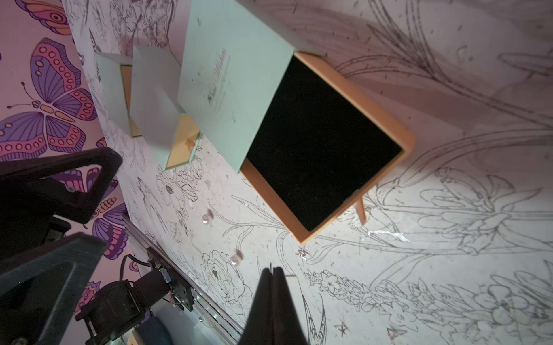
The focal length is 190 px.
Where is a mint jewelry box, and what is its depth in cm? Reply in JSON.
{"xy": [294, 127], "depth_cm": 12.3}
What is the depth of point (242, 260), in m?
0.253
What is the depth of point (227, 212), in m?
0.243
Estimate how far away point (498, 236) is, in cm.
9.6
